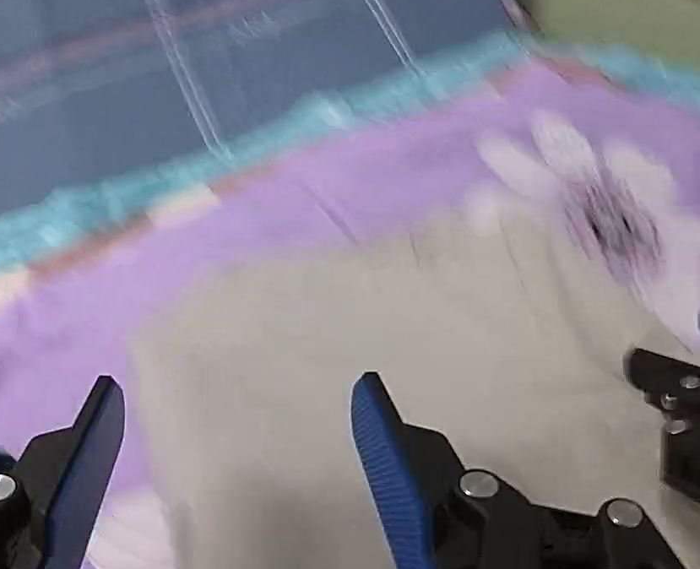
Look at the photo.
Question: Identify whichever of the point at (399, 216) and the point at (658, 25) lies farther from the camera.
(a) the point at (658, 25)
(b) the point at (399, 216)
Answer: a

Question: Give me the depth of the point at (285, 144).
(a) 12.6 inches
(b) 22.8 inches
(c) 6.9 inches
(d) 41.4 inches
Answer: b

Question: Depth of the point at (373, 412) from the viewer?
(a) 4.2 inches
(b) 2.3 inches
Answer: a

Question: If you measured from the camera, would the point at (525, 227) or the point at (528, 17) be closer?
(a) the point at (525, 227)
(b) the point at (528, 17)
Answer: a

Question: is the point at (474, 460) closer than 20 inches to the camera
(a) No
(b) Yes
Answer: b

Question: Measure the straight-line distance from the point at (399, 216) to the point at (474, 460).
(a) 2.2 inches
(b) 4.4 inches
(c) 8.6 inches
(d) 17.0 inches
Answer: c

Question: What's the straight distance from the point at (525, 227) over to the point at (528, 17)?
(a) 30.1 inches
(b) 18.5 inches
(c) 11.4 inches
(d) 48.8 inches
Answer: a

